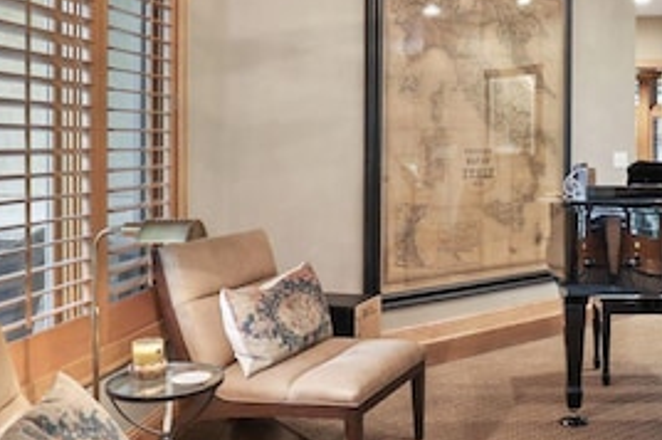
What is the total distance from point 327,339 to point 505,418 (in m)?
0.91

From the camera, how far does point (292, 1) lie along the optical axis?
391 cm

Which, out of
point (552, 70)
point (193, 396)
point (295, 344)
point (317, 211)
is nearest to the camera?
point (193, 396)

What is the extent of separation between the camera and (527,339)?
468 cm

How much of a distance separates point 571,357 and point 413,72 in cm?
195

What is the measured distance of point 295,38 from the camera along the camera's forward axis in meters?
3.93

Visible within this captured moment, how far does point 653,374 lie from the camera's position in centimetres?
384

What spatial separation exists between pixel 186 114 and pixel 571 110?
2.86 m

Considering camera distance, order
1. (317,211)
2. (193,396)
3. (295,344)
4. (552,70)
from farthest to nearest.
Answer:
(552,70), (317,211), (295,344), (193,396)

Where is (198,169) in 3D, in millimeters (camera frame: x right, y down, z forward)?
(-577, -248, 3577)

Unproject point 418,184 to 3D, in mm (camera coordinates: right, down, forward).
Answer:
(546, -222, 4453)

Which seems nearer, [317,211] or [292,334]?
[292,334]

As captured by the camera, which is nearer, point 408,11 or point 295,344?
point 295,344

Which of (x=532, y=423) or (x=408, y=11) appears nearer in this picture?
(x=532, y=423)

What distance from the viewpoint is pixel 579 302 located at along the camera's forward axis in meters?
3.19

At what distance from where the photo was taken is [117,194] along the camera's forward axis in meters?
3.03

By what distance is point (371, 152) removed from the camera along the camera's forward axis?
13.9ft

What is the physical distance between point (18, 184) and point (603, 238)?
215cm

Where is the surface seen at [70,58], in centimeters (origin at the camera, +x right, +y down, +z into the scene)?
(-84, -55, 262)

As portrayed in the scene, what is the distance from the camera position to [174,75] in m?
3.33

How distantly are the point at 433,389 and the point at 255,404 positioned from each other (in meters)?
1.33

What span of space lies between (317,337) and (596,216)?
126 cm

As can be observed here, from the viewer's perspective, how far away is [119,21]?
10.2ft
